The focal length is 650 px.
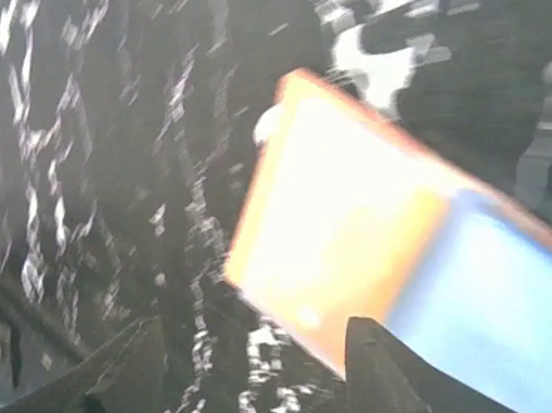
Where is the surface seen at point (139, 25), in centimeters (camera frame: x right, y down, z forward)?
(-6.2, -8.2, 29.8)

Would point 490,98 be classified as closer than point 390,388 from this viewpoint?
No

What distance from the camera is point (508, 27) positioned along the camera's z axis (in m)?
0.19

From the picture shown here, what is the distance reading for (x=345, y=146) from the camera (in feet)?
0.73

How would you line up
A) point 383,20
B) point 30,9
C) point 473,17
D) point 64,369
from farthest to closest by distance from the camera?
1. point 64,369
2. point 30,9
3. point 383,20
4. point 473,17

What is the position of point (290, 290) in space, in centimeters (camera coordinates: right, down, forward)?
(0.6, 3.4, 25.9)

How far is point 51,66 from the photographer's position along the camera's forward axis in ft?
1.17

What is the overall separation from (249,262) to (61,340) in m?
0.23

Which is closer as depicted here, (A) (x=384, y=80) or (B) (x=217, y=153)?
(A) (x=384, y=80)

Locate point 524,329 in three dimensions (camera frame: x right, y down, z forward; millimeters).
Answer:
(75, 37, 195)

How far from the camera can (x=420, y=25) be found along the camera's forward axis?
207 mm

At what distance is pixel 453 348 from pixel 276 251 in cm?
8.0

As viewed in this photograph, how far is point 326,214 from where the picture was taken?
0.24 metres

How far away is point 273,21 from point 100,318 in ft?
0.76

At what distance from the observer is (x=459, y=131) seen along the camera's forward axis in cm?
20.6

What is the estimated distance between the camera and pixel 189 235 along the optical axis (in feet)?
1.03

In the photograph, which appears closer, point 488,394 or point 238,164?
point 488,394

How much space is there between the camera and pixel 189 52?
0.28m

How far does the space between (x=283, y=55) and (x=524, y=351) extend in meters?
0.13

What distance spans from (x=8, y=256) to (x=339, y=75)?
1.081 feet

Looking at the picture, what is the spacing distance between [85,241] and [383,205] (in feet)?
0.73

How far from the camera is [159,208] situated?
1.062ft

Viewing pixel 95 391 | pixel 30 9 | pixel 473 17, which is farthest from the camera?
pixel 30 9
